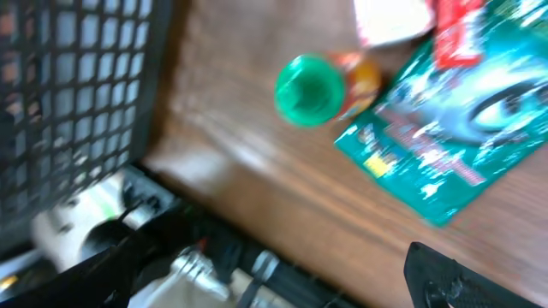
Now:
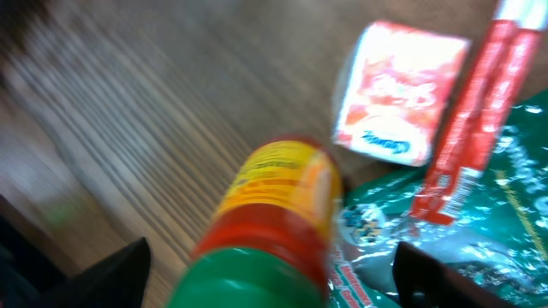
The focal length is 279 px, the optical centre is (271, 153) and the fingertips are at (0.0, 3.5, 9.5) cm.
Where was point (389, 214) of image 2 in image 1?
[429, 77]
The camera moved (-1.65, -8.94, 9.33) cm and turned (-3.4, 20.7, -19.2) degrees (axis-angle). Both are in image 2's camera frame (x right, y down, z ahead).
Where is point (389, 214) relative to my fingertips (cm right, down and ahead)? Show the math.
Same point in image 1: (429, 77)
Lens distortion: small
With the camera's turn undone = (429, 77) rotated by (3.4, -20.7, 19.2) degrees = (333, 105)
Shift in y = 105 - 214 = -109 px
Pixels from centre = 105 - 153 = -48 px
Depth = (focal length · move down - pixels from centre · move ahead) / shift = (279 · (-8.94) - (-48) · 9.33) / (-109) = (-2494.26 - (-447.84)) / (-109) = -2046.42 / (-109) = 18.8 cm
Right of the camera = (x - centre x) · depth / focal length = (389 - 271) · 18.8 / 279 = 8.0 cm
Down from the camera = (y - centre y) · depth / focal length = (214 - 153) · 18.8 / 279 = 4.1 cm
From the fingertips = (right, down, depth) - fingertips = (8.0, 4.1, 18.8) - (0.0, 3.5, 9.5) = (8.0, 0.6, 9.3) cm
If I closed now, would that point be between the fingertips? no
